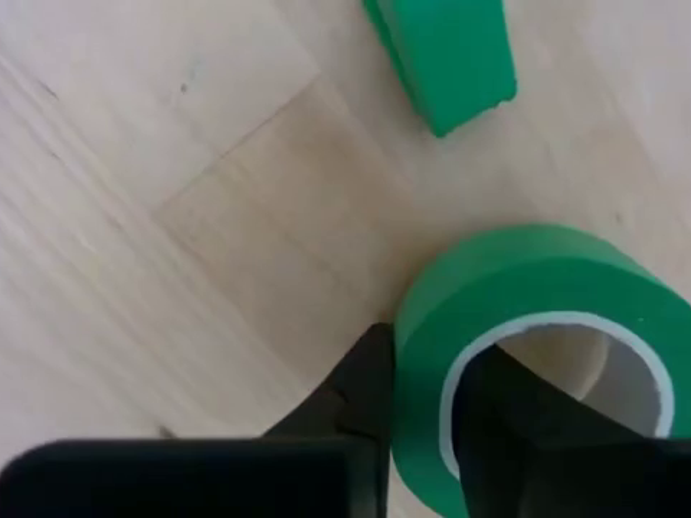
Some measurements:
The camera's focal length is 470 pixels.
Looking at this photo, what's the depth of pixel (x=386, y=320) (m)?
About 0.103 meters.
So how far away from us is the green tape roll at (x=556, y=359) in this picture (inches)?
About 4.1 inches.
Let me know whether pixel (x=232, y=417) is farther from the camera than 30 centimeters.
No.
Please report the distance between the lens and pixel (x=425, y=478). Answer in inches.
About 3.5 inches.
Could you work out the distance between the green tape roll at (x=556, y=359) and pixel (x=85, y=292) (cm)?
About 10.5 centimeters.
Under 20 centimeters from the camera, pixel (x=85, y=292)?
Yes.
